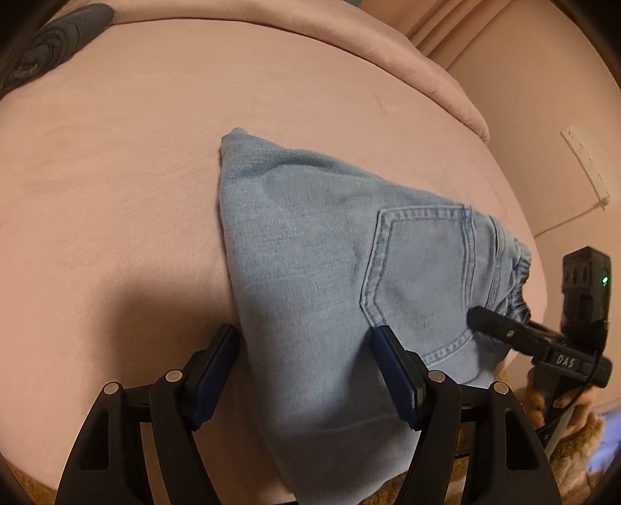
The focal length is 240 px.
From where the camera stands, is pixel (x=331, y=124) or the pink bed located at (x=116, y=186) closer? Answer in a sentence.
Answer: Of the two, pixel (x=331, y=124) and the pink bed located at (x=116, y=186), the one nearest the camera is the pink bed located at (x=116, y=186).
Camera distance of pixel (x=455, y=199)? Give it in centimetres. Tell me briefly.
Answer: Pixel (x=455, y=199) lies at roughly 26.1 cm from the camera.
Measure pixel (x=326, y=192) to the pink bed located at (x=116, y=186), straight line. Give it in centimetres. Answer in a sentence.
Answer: Between pixel (x=326, y=192) and the pink bed located at (x=116, y=186), the distance is 12.7 cm.
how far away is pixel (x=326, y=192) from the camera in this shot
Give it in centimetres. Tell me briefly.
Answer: Looking through the camera, pixel (x=326, y=192) is about 13.1 cm away.
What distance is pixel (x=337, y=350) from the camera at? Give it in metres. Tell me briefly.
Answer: The camera sees pixel (x=337, y=350) at a depth of 0.106 m.
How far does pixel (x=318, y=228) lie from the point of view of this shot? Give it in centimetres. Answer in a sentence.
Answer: From where the picture was taken, pixel (x=318, y=228) is about 12.2 cm away.
